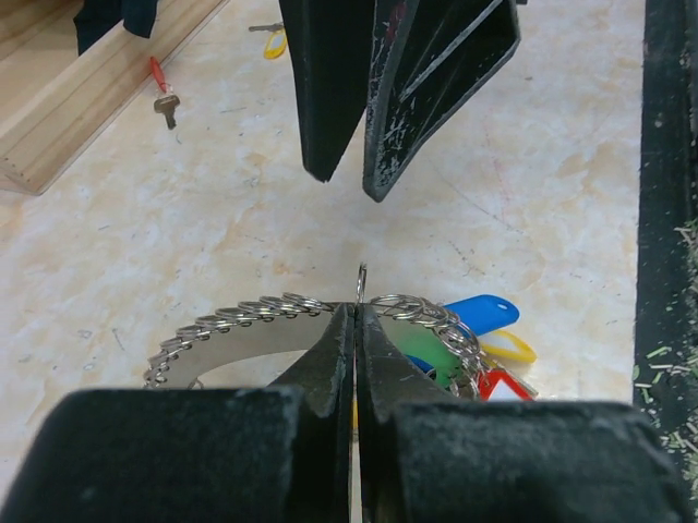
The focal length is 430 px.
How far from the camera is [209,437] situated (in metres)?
0.032

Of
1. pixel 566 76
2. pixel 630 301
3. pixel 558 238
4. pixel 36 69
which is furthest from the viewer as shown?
pixel 36 69

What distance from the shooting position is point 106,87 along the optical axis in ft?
1.275

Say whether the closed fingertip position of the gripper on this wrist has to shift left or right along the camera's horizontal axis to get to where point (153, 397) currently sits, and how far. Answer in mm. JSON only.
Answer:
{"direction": "left", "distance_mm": 17}

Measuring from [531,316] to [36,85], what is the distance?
543mm

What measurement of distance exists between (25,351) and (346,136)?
251 mm

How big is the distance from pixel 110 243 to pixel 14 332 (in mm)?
82

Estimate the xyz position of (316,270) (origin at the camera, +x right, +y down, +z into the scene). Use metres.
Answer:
(-0.024, 0.005, 0.274)

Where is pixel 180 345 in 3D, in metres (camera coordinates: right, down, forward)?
(-0.067, 0.032, 0.163)

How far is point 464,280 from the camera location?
0.839 ft

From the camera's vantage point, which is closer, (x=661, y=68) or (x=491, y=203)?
(x=491, y=203)

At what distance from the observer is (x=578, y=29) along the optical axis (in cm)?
38.8

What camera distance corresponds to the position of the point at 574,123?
320 mm

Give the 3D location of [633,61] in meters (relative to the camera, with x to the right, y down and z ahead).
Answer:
(0.233, -0.168, 0.352)

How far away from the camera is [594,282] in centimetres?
24.3

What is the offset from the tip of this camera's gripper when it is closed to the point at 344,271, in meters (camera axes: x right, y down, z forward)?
(-0.008, -0.013, 0.121)

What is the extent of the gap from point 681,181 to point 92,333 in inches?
16.16

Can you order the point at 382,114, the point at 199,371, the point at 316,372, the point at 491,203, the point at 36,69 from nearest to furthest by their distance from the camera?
the point at 316,372 < the point at 382,114 < the point at 199,371 < the point at 491,203 < the point at 36,69

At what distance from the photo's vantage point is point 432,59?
14.2cm

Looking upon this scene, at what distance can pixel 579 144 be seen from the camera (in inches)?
12.06

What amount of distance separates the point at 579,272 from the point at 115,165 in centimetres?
36.9

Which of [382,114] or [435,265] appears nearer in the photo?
[382,114]

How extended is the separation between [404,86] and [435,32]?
0.068 ft

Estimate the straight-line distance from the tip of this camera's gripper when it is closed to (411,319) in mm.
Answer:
26

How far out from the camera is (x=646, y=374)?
0.744ft

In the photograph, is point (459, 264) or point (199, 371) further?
point (459, 264)

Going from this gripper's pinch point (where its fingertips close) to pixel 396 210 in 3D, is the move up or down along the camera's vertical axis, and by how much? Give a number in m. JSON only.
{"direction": "up", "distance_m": 0.054}
